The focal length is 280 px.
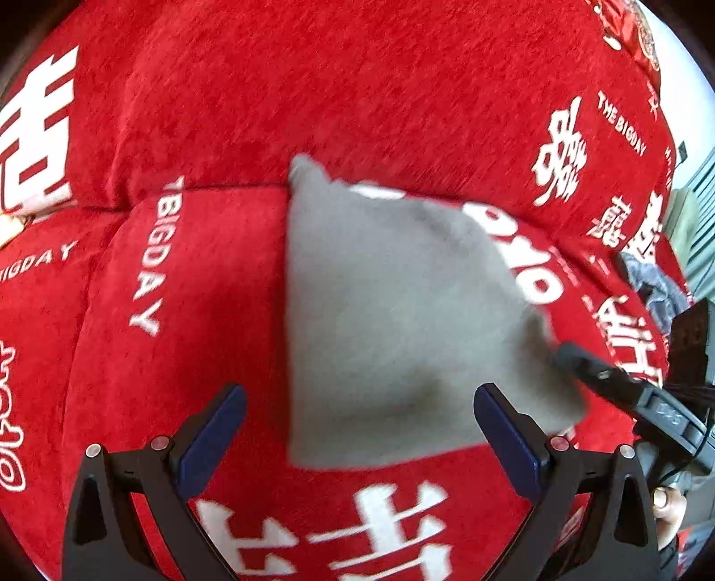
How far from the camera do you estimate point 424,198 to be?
0.361 metres

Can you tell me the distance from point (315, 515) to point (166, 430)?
11.7 cm

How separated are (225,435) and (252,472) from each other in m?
0.084

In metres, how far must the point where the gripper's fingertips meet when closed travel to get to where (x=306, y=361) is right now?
0.073

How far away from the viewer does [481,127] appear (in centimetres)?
26.6

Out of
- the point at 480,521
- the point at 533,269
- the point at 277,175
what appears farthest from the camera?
the point at 533,269

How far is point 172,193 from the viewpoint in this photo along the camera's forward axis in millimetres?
269

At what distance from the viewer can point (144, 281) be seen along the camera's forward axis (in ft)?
0.671

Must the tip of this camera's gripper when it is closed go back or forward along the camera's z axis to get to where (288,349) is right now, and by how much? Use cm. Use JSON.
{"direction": "forward", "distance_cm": 7.1}

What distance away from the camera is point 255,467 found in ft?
0.489

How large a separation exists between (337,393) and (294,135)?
255mm

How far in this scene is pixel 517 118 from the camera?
0.259 meters

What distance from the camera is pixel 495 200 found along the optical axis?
14.88 inches

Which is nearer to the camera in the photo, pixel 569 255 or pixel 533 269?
pixel 533 269

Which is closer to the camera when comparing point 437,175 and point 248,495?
point 248,495

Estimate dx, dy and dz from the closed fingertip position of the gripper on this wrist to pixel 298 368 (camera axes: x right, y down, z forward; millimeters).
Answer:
(-44, 11, 61)

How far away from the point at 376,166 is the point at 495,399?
294 millimetres

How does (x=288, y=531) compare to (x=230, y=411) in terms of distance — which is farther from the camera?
(x=288, y=531)

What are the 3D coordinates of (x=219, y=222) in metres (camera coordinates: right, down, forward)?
(-0.151, -0.089, 0.261)

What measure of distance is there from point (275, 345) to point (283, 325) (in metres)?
0.019

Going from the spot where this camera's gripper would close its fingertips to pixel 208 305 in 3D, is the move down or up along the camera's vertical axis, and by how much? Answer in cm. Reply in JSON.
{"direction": "up", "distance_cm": 3.4}

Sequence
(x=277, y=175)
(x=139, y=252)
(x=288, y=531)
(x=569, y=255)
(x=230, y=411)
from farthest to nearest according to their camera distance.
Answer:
1. (x=569, y=255)
2. (x=277, y=175)
3. (x=139, y=252)
4. (x=288, y=531)
5. (x=230, y=411)

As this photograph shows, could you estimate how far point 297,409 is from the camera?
0.581 feet

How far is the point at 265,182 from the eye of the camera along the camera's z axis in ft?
0.964

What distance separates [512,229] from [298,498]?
0.464 m

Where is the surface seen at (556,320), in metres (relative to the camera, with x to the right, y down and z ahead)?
(0.261, 0.021, 0.299)

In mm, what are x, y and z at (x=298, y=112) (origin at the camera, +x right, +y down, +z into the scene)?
(-62, -195, 226)
